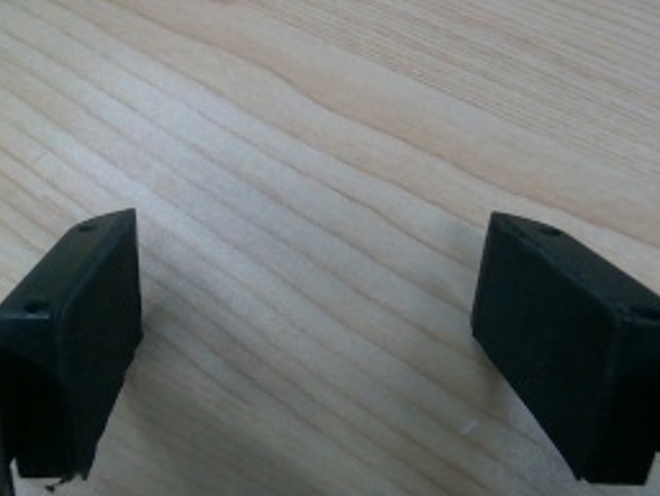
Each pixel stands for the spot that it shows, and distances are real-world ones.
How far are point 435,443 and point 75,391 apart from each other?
6.5cm

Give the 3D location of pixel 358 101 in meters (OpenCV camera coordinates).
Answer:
(0.006, -0.035, 0.136)

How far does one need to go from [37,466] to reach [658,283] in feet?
0.384

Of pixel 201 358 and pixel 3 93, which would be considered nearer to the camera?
pixel 201 358

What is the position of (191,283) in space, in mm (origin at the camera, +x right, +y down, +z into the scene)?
(-28, 7, 109)

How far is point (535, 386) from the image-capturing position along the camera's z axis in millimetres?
82

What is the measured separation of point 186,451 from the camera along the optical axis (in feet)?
0.309

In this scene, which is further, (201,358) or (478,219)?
(478,219)

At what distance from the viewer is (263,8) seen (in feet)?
0.486

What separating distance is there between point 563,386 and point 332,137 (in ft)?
0.246

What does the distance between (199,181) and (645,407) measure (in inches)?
3.48

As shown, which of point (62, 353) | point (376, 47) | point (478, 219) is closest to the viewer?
point (62, 353)

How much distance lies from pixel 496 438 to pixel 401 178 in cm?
5.6

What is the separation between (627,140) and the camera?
138 mm

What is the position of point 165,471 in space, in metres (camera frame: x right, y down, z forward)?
(-0.028, 0.038, 0.092)

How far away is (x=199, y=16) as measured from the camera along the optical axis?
145 mm

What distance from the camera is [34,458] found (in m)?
0.058

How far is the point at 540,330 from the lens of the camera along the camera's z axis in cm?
8.1

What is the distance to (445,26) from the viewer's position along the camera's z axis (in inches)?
5.93

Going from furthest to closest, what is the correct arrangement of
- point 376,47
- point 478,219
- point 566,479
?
point 376,47 > point 478,219 > point 566,479

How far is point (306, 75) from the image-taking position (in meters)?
0.138

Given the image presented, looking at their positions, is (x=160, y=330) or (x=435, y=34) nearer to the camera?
(x=160, y=330)

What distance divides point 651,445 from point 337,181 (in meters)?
0.074
